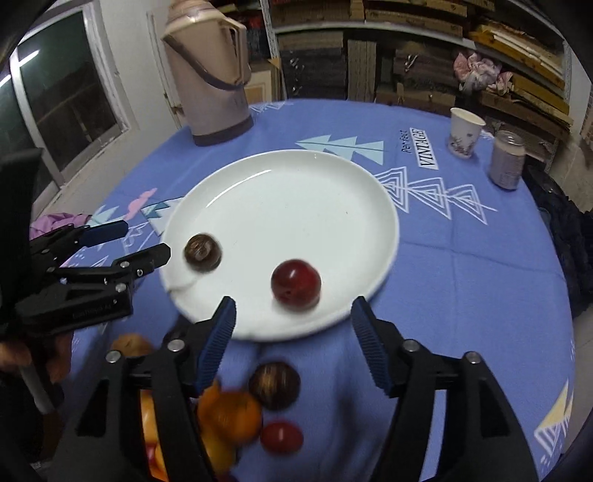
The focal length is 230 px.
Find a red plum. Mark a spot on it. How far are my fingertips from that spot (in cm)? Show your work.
Where the fingertips would meet: at (294, 307), depth ~ 12.9 cm
Red plum: at (295, 284), depth ~ 16.7 cm
Ahead = object depth - fingertip depth = 16.7 - 12.9 = 3.8 cm
Right of the fingertips ~ 0.1 cm
Down from the fingertips ~ -0.7 cm
Total distance = sqrt(ahead**2 + right**2 + down**2) = sqrt(3.8**2 + 0.1**2 + (-0.7)**2) = 3.9 cm
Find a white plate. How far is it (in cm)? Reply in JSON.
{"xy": [297, 193], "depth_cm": 28.8}
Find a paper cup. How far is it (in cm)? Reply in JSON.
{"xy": [465, 134], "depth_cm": 28.2}
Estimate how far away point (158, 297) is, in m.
0.224
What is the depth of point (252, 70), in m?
1.053
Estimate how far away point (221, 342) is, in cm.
8.7
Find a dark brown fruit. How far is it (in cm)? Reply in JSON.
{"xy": [203, 252], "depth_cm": 21.7}
